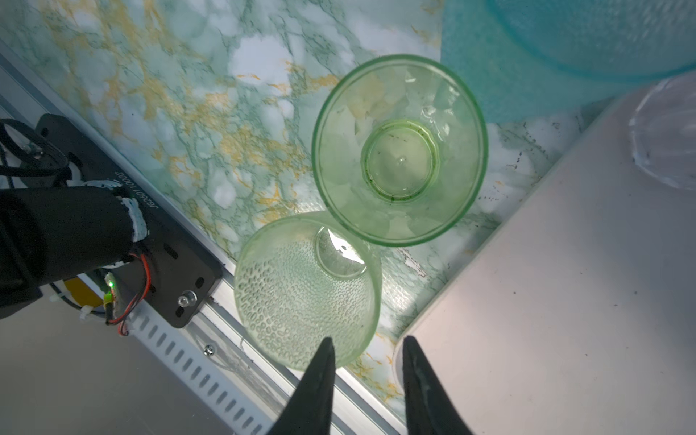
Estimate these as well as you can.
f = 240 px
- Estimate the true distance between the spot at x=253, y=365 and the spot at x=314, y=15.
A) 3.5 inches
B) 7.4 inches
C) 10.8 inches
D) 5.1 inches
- C
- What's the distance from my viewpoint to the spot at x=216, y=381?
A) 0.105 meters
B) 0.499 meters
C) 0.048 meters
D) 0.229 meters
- D
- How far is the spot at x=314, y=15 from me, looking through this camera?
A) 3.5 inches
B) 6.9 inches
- B
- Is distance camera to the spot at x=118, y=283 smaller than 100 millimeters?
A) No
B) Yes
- A
